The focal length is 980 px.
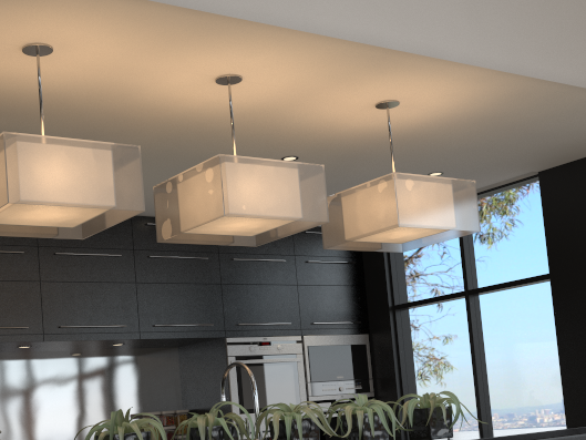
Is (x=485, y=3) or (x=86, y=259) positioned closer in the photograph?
(x=485, y=3)

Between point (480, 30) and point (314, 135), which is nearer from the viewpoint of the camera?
point (480, 30)

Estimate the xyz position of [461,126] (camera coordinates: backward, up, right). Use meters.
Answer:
(-5.55, 0.50, 0.92)

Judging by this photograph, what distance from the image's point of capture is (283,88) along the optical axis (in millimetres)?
4621

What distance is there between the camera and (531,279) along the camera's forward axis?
685 centimetres

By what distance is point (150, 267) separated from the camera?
22.6 feet

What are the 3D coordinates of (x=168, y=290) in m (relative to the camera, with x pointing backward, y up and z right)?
(-6.95, -0.51, -0.89)

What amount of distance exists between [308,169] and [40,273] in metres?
2.80

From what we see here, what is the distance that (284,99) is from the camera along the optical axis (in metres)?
4.78

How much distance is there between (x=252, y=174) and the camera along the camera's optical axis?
405 cm

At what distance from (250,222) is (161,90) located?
0.76m

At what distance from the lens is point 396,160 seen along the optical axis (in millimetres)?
6126

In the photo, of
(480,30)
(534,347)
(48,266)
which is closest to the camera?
(480,30)

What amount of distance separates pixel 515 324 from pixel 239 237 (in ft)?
10.1

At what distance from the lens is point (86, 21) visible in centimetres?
368

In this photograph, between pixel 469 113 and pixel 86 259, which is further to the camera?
pixel 86 259

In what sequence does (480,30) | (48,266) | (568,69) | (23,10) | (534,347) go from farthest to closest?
(534,347), (48,266), (568,69), (480,30), (23,10)

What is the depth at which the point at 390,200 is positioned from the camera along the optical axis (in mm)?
4556

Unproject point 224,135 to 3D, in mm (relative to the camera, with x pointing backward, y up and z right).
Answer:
(-5266, 442, -367)

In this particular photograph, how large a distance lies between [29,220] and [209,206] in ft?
2.37

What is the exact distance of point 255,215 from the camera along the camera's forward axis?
4.01m

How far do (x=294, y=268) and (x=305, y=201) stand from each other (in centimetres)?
353

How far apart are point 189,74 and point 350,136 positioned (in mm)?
1428
